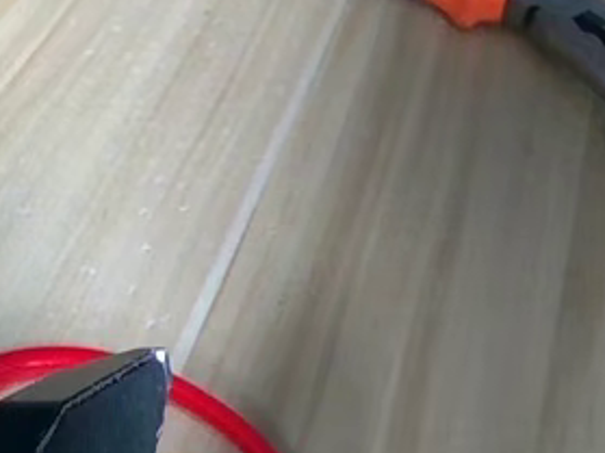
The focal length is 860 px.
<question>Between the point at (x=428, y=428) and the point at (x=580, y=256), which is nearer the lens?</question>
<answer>point at (x=428, y=428)</answer>
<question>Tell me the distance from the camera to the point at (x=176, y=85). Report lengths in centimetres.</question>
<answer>23.4</answer>
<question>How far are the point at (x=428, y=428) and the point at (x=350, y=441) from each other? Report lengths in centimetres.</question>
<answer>1.8</answer>
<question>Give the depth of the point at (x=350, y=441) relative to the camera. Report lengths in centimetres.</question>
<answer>17.8</answer>
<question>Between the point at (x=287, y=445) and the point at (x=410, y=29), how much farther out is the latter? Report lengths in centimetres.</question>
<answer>7.8</answer>
